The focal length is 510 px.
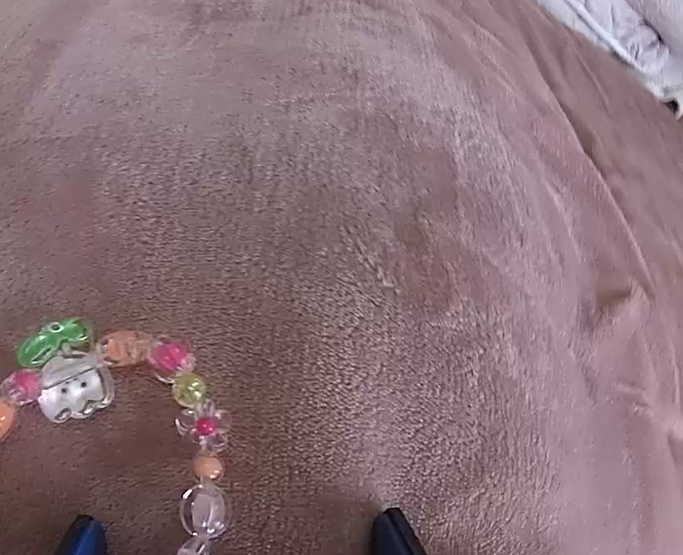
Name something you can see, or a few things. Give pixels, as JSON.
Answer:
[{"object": "colourful bead bracelet", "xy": [90, 477]}]

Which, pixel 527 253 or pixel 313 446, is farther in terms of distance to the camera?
pixel 527 253

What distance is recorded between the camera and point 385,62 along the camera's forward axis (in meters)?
0.217

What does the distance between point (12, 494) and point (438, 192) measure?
156 millimetres

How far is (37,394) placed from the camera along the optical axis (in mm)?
97

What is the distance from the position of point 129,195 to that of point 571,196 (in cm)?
23.7

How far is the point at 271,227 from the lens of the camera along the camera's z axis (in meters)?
0.141

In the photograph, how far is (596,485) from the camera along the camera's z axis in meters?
0.165

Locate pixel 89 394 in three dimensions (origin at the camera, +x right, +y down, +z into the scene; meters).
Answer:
(-0.056, 0.025, 0.101)

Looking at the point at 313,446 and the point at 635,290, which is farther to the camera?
the point at 635,290

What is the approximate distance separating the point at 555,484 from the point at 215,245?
120 millimetres

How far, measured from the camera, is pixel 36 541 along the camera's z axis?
0.081 metres

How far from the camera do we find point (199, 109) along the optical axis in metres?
0.161

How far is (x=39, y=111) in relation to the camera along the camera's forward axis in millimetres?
139

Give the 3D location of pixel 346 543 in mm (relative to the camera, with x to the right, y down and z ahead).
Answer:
(3, 55, 97)

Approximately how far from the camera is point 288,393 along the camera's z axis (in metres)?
0.114

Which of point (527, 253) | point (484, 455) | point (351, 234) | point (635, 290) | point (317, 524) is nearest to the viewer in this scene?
point (317, 524)

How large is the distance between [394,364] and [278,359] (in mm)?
29
